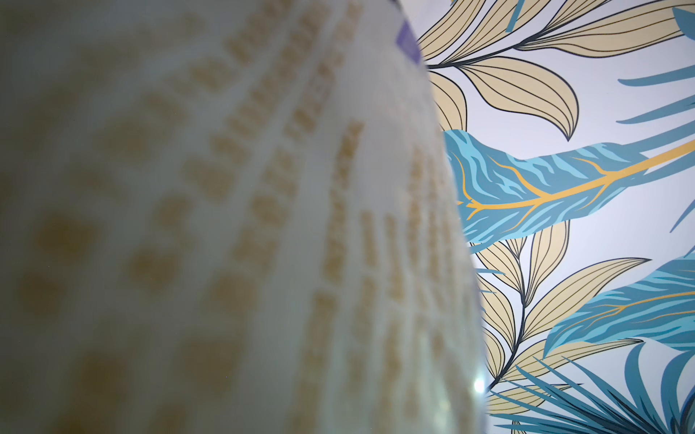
Question: Let me know the depth of the surface at 519,56. I need it in centimetres. Roughly is fine.
Answer: 42

Question: What distance is the surface at 498,237 from the camera at, in centimetres? Roughly is fine.
Answer: 53

Question: Distance of the surface at 516,371 from the lens, in centimetres? Roughly is fine.
Answer: 60

Question: Distance between the surface at 490,75 and the surface at 516,371 please
I need it in centimetres. Roughly is fine.
Answer: 64

Question: Let me know whether the surface at 534,195 is farther from the camera than 22 centimeters. Write 1 for yes and 0 for no.
Answer: 1

Question: what depth is the surface at 525,324 at
I need it in centimetres. Roughly is fine.
Answer: 56

Question: how far away is the surface at 490,75 from the camera in this shot
I need it in centimetres. Roughly is fine.
Answer: 45

